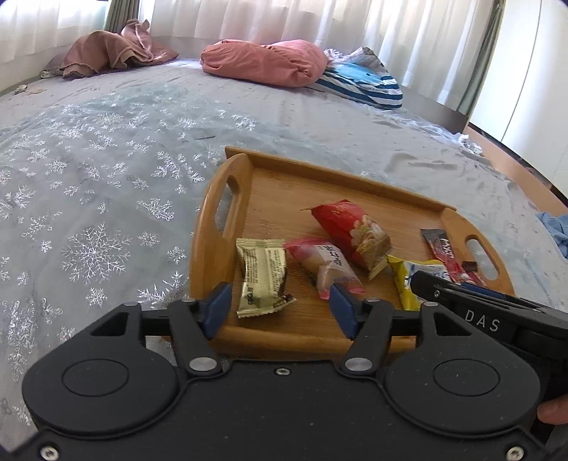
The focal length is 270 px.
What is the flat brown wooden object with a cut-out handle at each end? It is a serving tray.
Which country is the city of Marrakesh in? Marrakesh is in Morocco.
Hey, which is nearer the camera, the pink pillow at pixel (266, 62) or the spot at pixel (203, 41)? The pink pillow at pixel (266, 62).
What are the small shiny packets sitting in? A wooden tray
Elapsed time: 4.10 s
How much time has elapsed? 4.10 s
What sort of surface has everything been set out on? Everything is on a bed with a grey, snowflake-patterned cover.
